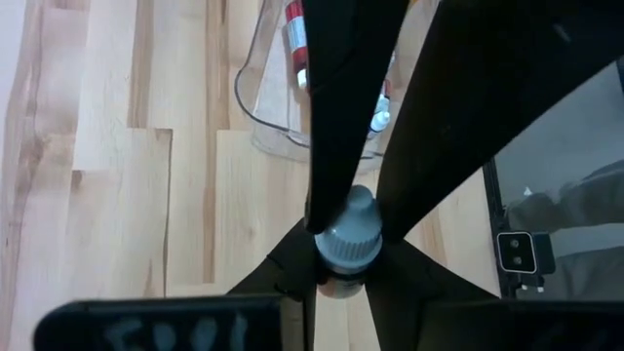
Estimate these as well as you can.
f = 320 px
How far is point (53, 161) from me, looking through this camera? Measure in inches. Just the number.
11.5

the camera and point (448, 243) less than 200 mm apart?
no

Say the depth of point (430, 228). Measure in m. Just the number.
0.359

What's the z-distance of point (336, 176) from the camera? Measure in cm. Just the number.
6.2

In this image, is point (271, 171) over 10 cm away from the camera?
yes

